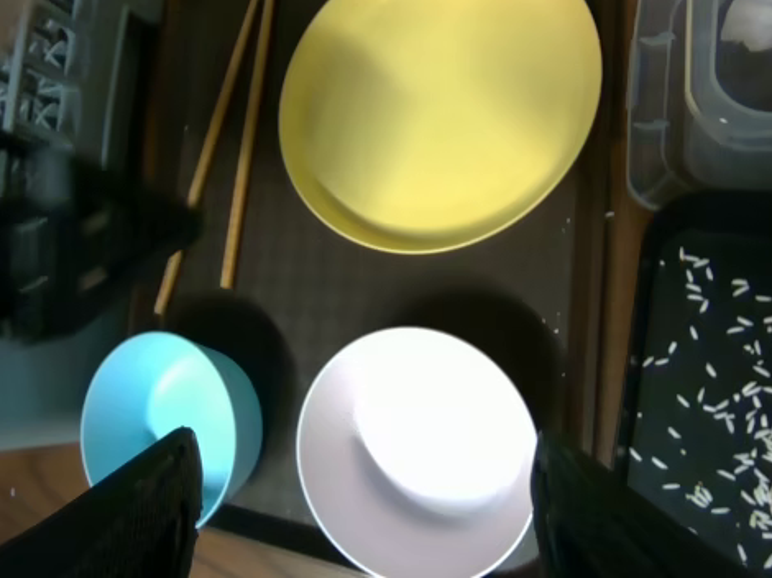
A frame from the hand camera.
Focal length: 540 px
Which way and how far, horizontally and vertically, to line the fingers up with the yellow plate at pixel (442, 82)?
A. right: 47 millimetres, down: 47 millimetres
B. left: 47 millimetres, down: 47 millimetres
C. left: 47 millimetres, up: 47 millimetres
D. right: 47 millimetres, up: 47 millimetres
D
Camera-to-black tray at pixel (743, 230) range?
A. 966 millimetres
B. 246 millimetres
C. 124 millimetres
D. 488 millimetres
B
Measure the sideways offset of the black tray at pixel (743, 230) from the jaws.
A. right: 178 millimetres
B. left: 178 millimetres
A
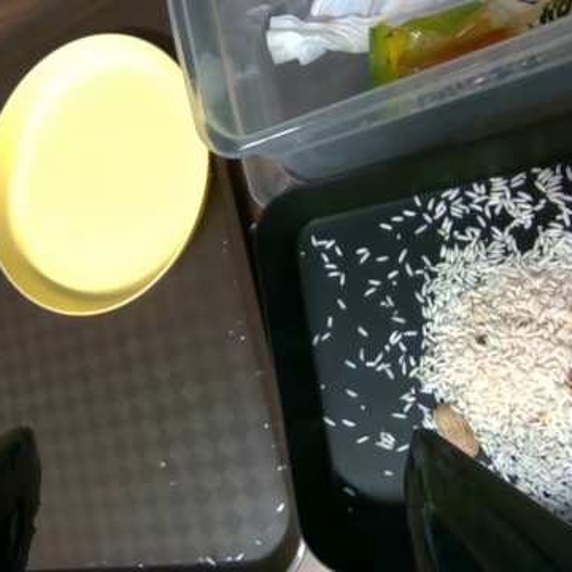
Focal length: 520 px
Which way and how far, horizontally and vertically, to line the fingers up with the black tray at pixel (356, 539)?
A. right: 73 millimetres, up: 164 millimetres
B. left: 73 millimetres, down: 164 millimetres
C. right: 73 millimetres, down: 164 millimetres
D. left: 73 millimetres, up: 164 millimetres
C
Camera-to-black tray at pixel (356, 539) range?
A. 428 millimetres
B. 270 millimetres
B
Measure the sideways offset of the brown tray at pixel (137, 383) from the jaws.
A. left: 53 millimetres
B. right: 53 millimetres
A
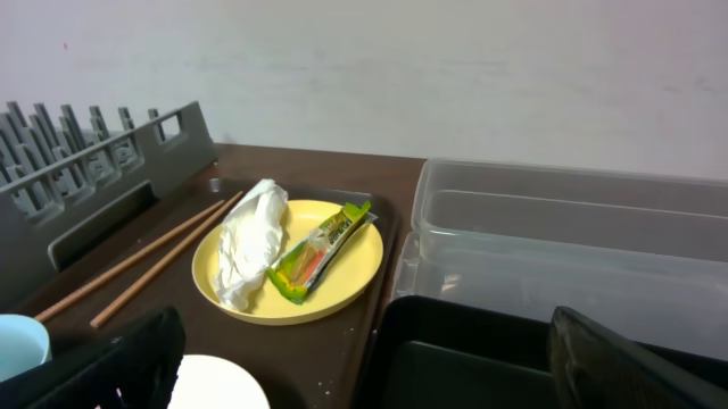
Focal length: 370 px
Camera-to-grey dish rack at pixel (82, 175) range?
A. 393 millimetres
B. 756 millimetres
A
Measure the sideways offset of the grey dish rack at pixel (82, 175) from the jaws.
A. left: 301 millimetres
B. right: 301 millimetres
A
